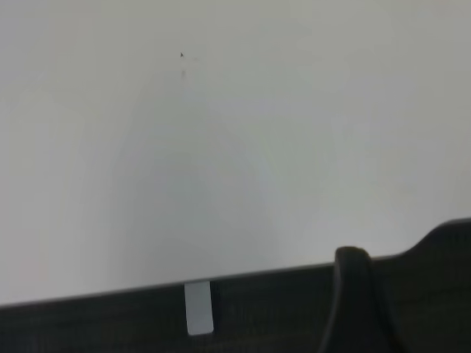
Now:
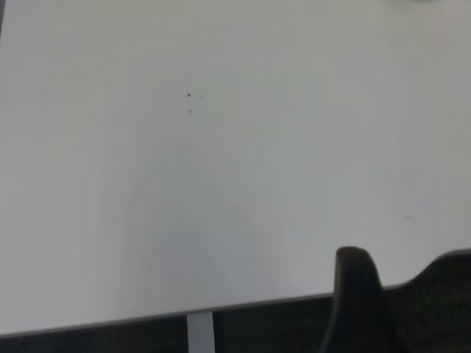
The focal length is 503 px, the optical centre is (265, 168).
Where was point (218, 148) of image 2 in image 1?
[215, 112]
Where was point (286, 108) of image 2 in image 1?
[286, 70]
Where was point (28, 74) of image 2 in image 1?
[13, 31]
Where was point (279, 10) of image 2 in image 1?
out of view
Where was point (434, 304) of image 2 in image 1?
[428, 262]
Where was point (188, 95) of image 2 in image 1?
[182, 54]
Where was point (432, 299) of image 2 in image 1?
[427, 256]
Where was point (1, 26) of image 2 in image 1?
out of view
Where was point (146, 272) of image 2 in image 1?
[143, 241]
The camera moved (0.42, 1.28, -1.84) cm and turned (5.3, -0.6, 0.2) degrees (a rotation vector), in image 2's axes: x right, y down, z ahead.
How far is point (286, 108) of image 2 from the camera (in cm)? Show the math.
Match in image 1: (286, 70)
Lens distortion: small
With the camera's turn undone = (286, 70) rotated by (-5.3, 0.6, -0.2) degrees = (291, 117)
Shift in y = 117 - 108 = 9 px, too small to triangulate
Estimated depth ≈ 56.1 cm
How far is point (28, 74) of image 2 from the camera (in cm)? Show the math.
Match in image 1: (13, 31)
Lens distortion: small
With the camera's turn undone = (13, 31) rotated by (-5.3, 0.6, -0.2) degrees = (24, 81)
Shift in y = 81 - 74 = 7 px, too small to triangulate
Estimated depth ≈ 58.9 cm
